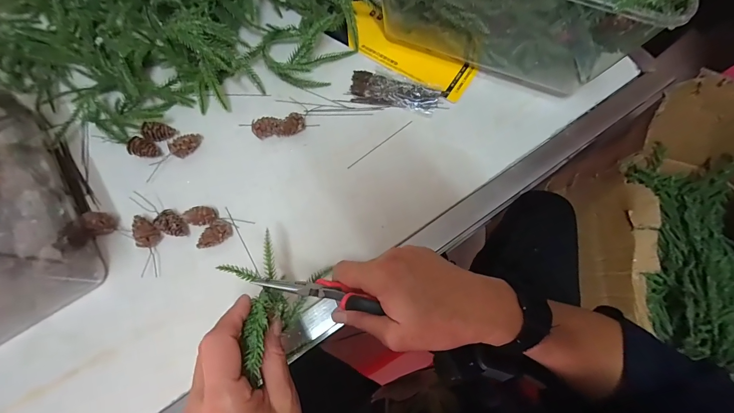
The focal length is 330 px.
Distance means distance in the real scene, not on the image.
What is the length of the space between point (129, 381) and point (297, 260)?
0.200m

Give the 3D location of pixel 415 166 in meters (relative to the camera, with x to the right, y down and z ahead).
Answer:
(0.058, -0.048, 0.401)

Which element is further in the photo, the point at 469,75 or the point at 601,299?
the point at 601,299

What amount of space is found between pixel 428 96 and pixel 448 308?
0.909 ft

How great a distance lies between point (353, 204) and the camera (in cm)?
38.4

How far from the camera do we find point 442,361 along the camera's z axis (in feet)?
0.881

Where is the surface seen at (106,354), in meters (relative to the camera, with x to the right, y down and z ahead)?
(-0.265, 0.151, 0.338)

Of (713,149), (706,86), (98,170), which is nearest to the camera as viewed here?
(98,170)

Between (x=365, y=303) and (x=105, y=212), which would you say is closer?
(x=365, y=303)

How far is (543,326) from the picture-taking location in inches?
9.22

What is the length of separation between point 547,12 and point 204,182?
41.1cm

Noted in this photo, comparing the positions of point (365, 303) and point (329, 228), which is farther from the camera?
point (329, 228)

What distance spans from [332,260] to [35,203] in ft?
0.937

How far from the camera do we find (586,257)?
72.5 centimetres

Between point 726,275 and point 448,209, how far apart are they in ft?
3.093

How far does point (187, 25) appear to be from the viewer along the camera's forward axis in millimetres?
354

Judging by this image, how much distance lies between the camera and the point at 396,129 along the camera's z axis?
1.349ft

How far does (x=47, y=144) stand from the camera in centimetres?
38.7

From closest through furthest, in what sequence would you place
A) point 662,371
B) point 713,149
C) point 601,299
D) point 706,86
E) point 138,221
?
point 662,371 < point 138,221 < point 601,299 < point 706,86 < point 713,149

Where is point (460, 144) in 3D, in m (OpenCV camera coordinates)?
(0.115, -0.076, 0.408)

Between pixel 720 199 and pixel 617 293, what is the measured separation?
0.610 metres

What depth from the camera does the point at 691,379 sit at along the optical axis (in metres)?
0.231

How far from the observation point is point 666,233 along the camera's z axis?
0.945 m
